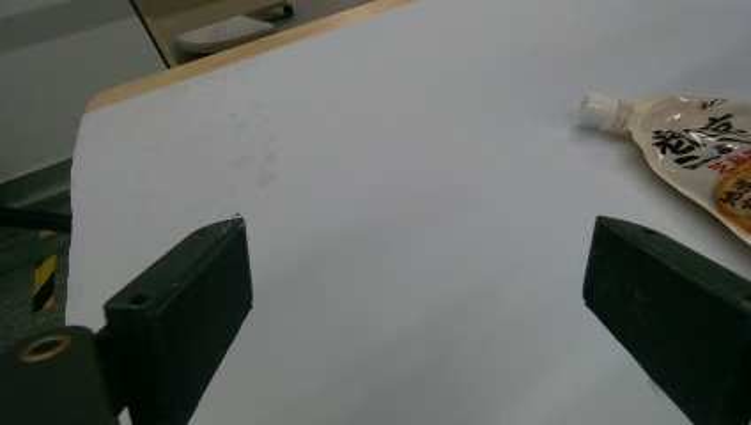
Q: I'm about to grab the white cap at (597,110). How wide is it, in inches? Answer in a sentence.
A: In reality, the white cap at (597,110) is 0.8 in wide.
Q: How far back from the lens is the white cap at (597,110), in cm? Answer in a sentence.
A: The range from the camera to the white cap at (597,110) is 22.9 cm.
